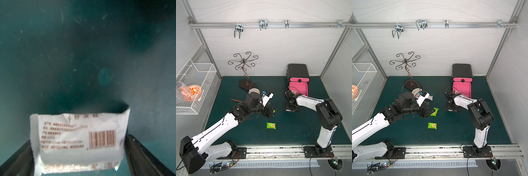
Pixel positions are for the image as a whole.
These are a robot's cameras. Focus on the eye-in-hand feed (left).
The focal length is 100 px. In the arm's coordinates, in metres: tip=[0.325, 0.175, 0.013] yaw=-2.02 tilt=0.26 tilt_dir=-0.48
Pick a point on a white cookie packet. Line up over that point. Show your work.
White cookie packet: pixel (78, 137)
Where the gripper would land: (79, 142)
Gap right in the image ≈ -0.001 m
Gap up in the image ≈ 0.013 m
Image right, in the arm's axes = (cos(yaw), sin(yaw)) = (cos(-2.02), sin(-2.02)) = (-0.434, -0.901)
Image up, in the arm's axes = (-sin(yaw), cos(yaw)) = (0.901, -0.434)
Move = gap right · image right + gap up · image up = -0.001 · (-0.434, -0.901) + 0.013 · (0.901, -0.434) = (0.012, -0.005) m
New position = tip + move = (0.325, 0.175) + (0.012, -0.005) = (0.337, 0.170) m
Length of the move = √(0.012² + (-0.005)²) = 0.013 m
Lined up before the move (within 0.02 m)? 0.013 < 0.02, so yes
